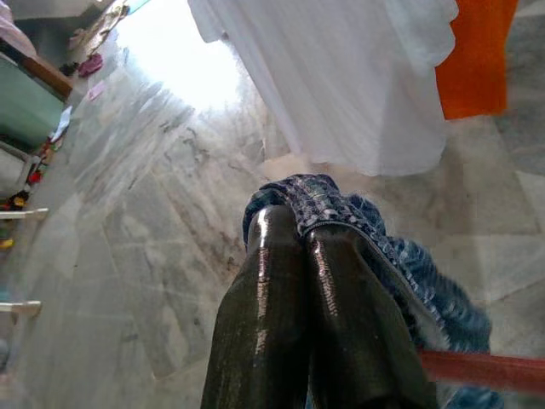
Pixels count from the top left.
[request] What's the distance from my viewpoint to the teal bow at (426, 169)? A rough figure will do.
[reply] Teal bow not found
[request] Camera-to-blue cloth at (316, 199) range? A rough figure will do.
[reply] 4 in
